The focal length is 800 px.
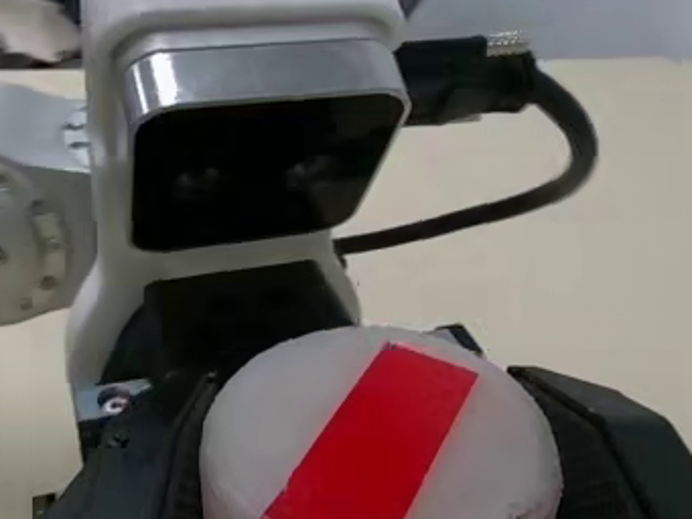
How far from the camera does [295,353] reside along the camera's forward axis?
9.7 cm

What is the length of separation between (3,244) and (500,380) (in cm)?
16.1

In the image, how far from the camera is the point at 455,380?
91 mm

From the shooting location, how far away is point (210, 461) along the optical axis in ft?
0.267

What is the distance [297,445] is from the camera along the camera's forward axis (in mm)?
82

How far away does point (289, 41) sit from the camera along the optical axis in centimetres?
12.1

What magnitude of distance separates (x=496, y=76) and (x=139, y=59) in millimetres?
70

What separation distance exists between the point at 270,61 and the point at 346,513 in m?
0.069

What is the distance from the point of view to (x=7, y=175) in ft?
0.667

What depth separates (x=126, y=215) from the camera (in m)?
0.135

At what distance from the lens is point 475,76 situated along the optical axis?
0.504ft

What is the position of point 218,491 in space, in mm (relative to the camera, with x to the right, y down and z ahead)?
(-13, 23, 79)

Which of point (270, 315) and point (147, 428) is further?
point (270, 315)

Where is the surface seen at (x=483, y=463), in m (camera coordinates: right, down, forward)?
(0.014, 0.021, 0.081)

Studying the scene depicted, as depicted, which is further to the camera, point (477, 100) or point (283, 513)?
point (477, 100)

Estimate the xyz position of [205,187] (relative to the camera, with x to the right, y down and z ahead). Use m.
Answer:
(-0.023, -0.012, 0.131)

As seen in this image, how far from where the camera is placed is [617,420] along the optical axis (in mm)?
79

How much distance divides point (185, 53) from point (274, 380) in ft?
0.170

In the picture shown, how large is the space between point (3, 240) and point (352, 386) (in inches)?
5.96

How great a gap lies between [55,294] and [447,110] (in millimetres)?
128

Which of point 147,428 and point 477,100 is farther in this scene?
point 477,100
